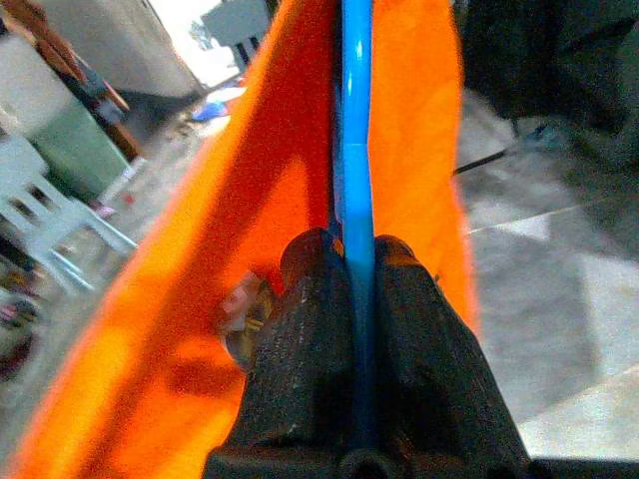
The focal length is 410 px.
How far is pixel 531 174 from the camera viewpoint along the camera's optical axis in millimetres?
1170

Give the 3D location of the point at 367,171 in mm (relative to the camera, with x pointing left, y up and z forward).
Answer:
(-11, 14, 91)

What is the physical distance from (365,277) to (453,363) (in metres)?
0.024

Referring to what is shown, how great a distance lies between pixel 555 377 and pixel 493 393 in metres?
0.894

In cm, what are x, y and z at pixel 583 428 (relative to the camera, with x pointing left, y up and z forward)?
(-47.1, -35.1, 72.2)

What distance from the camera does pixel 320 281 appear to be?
0.073 metres

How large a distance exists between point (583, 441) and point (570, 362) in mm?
148

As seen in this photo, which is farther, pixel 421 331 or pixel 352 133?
pixel 352 133

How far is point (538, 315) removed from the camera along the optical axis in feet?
2.906

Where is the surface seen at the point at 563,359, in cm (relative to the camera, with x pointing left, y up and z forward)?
(-49.0, -25.6, 81.2)

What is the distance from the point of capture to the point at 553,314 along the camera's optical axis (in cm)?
87.4

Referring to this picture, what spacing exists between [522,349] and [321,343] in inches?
36.57

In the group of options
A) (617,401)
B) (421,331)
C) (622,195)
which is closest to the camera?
(421,331)

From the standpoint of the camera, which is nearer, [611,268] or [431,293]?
[431,293]

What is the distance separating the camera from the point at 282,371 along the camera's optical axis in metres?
0.060

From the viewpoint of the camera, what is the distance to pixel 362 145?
9.3 centimetres

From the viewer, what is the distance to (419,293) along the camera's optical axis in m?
0.072

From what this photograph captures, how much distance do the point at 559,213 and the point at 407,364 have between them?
3.769ft

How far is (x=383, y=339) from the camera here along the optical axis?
0.218 feet

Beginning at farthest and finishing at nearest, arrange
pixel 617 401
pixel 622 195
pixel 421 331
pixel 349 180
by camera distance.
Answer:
pixel 622 195
pixel 617 401
pixel 349 180
pixel 421 331

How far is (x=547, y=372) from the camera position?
807mm

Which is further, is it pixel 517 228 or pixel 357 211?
pixel 517 228
